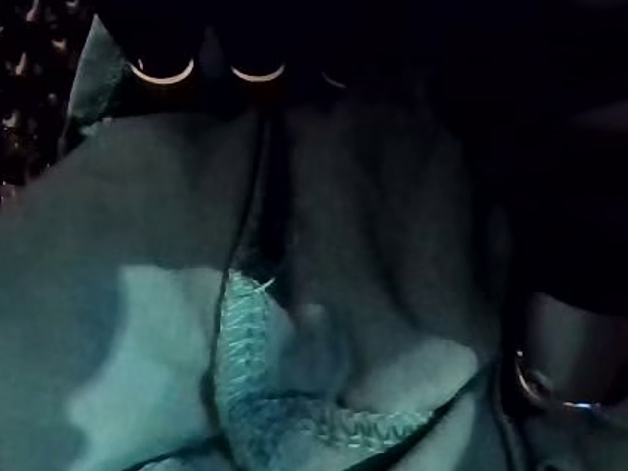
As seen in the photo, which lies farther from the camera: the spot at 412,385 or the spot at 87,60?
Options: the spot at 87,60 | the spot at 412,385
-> the spot at 87,60
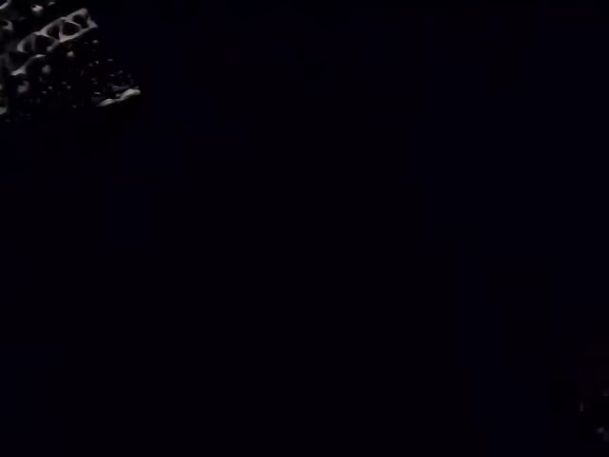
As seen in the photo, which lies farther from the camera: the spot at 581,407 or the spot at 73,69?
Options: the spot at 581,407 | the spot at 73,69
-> the spot at 73,69
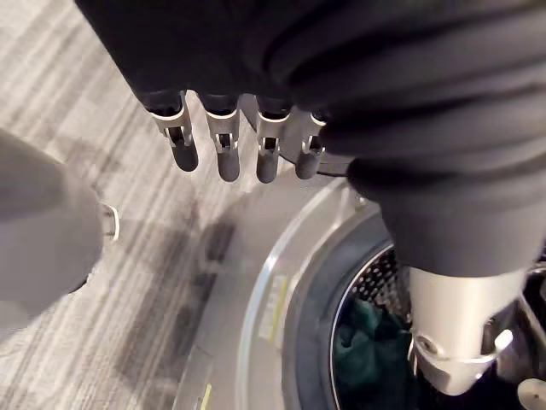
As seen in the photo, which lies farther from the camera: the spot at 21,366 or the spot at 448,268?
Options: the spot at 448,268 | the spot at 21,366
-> the spot at 21,366
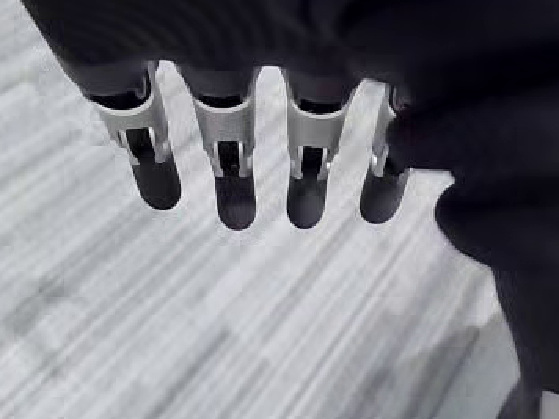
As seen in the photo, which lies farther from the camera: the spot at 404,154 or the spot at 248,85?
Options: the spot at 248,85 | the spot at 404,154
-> the spot at 248,85
